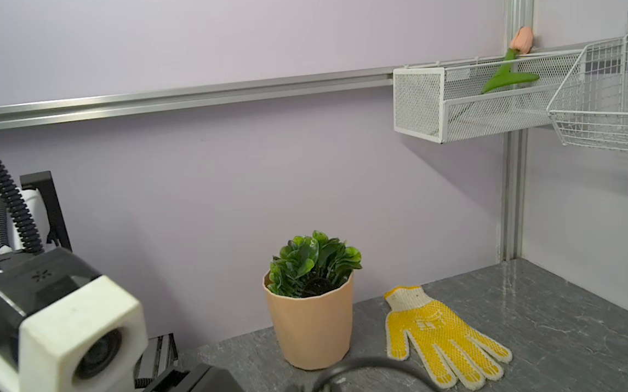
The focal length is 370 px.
Point (x=477, y=114) and point (x=356, y=200): which one is nearer to the camera?
point (x=477, y=114)
Order point (x=251, y=377) and point (x=340, y=213) by distance to the camera: which is closest?
point (x=251, y=377)
How far is it from point (x=160, y=160) over to point (x=251, y=377), in inches?
13.5
how far is it point (x=340, y=213) to point (x=356, y=200)
[inches]
1.6
